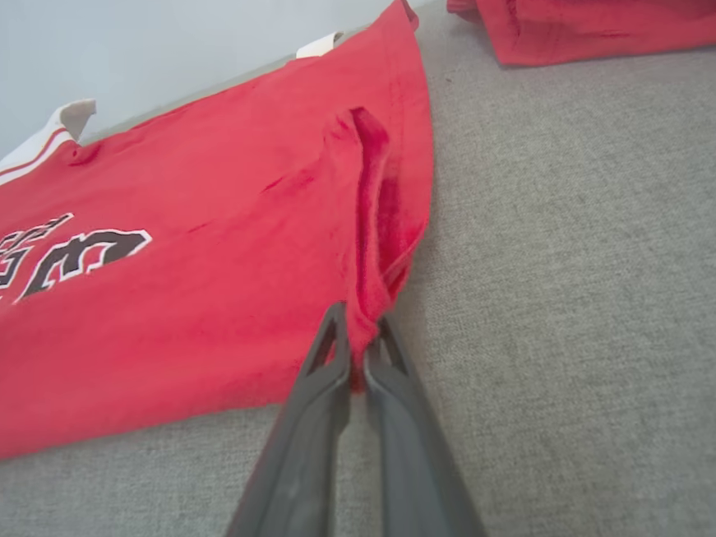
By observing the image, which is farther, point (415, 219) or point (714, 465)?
point (415, 219)

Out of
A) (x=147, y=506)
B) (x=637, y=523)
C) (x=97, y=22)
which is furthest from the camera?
(x=97, y=22)

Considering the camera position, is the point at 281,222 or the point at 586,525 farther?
the point at 281,222

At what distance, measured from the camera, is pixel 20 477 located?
13.2 centimetres

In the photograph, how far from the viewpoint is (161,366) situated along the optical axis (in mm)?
132

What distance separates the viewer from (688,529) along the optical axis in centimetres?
7.6

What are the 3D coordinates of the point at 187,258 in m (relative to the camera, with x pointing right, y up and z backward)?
(-0.064, 0.004, -0.155)

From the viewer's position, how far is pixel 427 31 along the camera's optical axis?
213mm

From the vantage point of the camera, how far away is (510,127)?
15.0 cm

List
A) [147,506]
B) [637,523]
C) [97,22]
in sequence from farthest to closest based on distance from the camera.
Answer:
[97,22]
[147,506]
[637,523]

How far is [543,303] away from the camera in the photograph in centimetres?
10.8

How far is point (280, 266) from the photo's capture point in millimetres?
138

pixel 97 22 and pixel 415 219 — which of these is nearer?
pixel 415 219

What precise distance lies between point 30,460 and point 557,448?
0.16 m

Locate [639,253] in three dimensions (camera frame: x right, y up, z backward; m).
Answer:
(0.078, 0.004, -0.108)

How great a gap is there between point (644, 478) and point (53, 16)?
23.09 inches

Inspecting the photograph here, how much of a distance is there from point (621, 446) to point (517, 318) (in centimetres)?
3.7

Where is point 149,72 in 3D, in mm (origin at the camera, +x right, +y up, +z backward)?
(-235, 221, -456)

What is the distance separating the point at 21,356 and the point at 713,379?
0.718 feet

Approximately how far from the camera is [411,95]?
17.4 centimetres

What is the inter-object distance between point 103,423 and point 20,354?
58mm

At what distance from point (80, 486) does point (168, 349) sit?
1.86 inches

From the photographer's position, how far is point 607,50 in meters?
0.15
